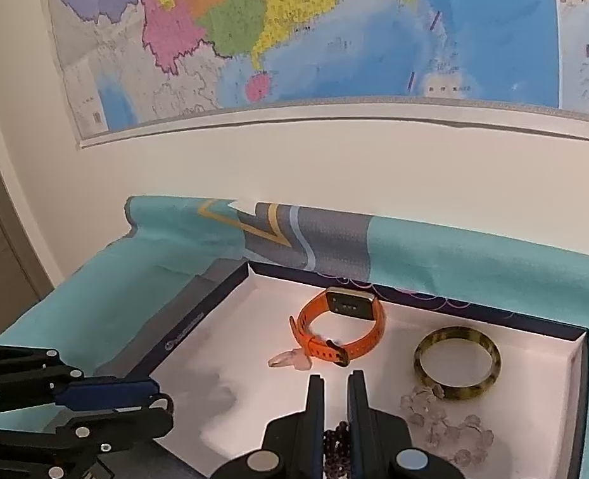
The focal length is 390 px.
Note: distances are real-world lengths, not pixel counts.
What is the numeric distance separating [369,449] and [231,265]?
354 millimetres

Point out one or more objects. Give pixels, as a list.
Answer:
- purple beaded bracelet [336,477]

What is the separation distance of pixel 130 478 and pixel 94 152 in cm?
61.9

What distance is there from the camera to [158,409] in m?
0.18

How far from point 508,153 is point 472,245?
0.09 metres

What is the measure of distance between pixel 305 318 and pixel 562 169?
0.775 feet

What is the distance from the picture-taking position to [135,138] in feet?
1.82

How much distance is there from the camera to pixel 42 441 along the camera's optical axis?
0.13m

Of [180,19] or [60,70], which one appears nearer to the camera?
[180,19]

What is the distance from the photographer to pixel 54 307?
1.440 ft

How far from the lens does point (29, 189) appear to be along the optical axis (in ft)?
3.60

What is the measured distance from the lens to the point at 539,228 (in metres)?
0.27

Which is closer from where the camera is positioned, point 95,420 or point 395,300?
point 95,420

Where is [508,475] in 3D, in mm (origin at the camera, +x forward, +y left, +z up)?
(163, -119, -130)

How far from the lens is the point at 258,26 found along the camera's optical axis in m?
0.34

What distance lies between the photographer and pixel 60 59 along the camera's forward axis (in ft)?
1.93

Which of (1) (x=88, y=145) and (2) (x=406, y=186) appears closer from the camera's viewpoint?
(2) (x=406, y=186)

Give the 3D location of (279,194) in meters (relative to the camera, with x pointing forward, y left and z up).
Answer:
(0.431, 0.017, 0.051)
